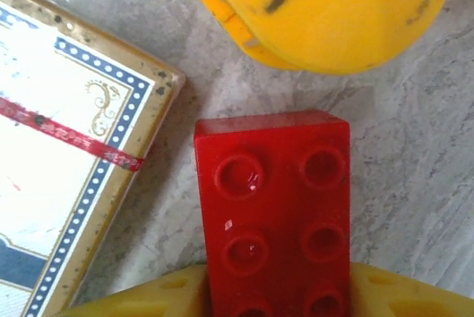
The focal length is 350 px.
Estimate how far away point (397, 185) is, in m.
0.10
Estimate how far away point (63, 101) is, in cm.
6.1
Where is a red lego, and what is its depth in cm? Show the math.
Location: (274, 170)
Edges: (205, 236), (349, 236)
Apparent span = 349 - 205 = 144 px
True span ≈ 3.1 cm
Distance = focal length × true span / apparent span = 350 × 3.1 / 144 = 7.5 cm
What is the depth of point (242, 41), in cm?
7.8
